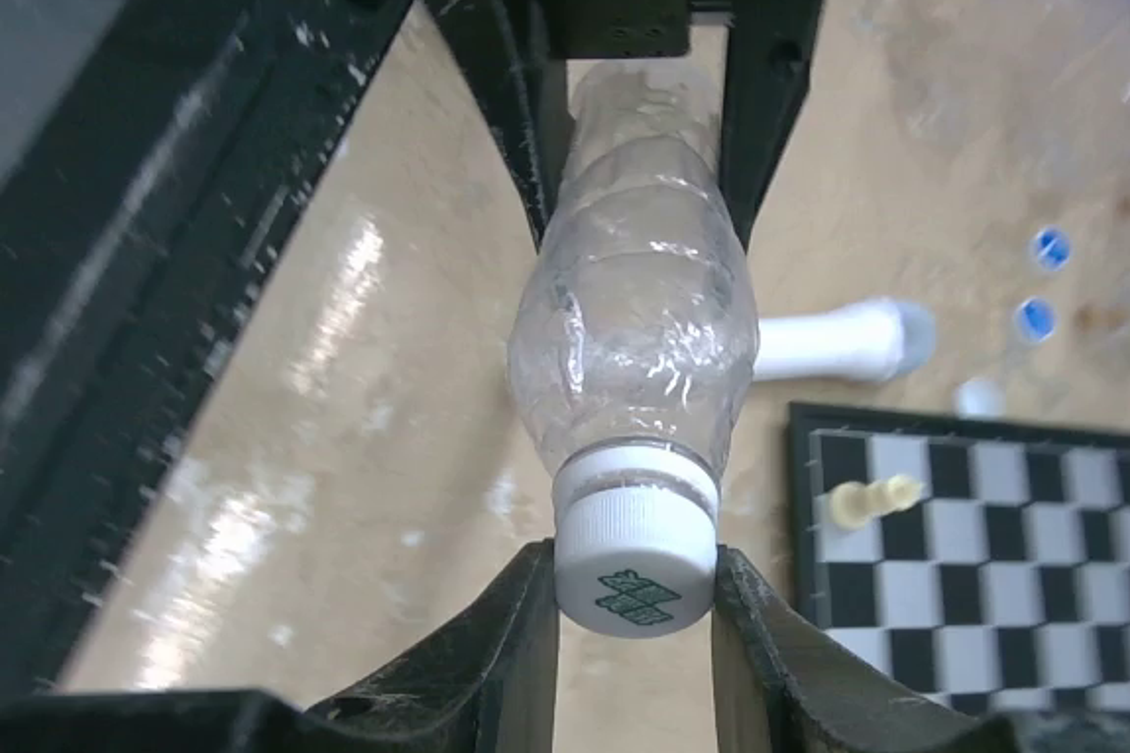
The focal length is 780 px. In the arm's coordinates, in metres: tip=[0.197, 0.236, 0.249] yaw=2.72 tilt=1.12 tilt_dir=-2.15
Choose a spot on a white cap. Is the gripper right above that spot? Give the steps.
White cap: at (635, 508)
Going straight down, the gripper lands at: (490, 611)
Gap right in the picture ≈ -0.004 m
Gap up in the picture ≈ 0.008 m
Picture right, in the arm's axes = (cos(yaw), sin(yaw)) = (cos(2.72), sin(2.72)) = (-0.912, 0.409)
Picture up, in the arm's axes = (-sin(yaw), cos(yaw)) = (-0.409, -0.912)
Move = gap right × picture right + gap up × picture up = -0.004 × (-0.912, 0.409) + 0.008 × (-0.409, -0.912) = (0.000, -0.009) m
Goal = tip + move = (0.197, 0.236) + (0.000, -0.009) = (0.197, 0.227) m
Distance to move = √(0.000² + (-0.009)²) = 0.009 m
Lined up (within 0.02 m)? 0.009 < 0.02, so yes
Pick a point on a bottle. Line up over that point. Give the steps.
Bottle: at (631, 356)
Going straight down, the gripper lands at: (490, 611)
Gap right in the picture ≈ -0.002 m
Gap up in the picture ≈ 0.041 m
Picture right, in the arm's axes = (cos(yaw), sin(yaw)) = (cos(2.72), sin(2.72)) = (-0.912, 0.409)
Picture up, in the arm's axes = (-sin(yaw), cos(yaw)) = (-0.409, -0.912)
Move = gap right × picture right + gap up × picture up = -0.002 × (-0.912, 0.409) + 0.041 × (-0.409, -0.912) = (-0.015, -0.038) m
Goal = tip + move = (0.197, 0.236) + (-0.015, -0.038) = (0.182, 0.198) m
Distance to move = √((-0.015)² + (-0.038)²) = 0.041 m
Lined up to begin with (within 0.02 m)? 0.041 ≥ 0.02, so no
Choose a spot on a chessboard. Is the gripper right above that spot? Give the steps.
Chessboard: at (1046, 579)
Going straight down, the gripper lands at: (490, 611)
Gap right in the picture ≈ 0.320 m
Gap up in the picture ≈ 0.021 m
Picture right, in the arm's axes = (cos(yaw), sin(yaw)) = (cos(2.72), sin(2.72)) = (-0.912, 0.409)
Picture up, in the arm's axes = (-sin(yaw), cos(yaw)) = (-0.409, -0.912)
Move = gap right × picture right + gap up × picture up = 0.320 × (-0.912, 0.409) + 0.021 × (-0.409, -0.912) = (-0.300, 0.112) m
Goal = tip + move = (0.197, 0.236) + (-0.300, 0.112) = (-0.103, 0.348) m
Distance to move = √((-0.300)² + 0.112²) = 0.320 m
Lined up (within 0.02 m)? 0.320 ≥ 0.02, so no
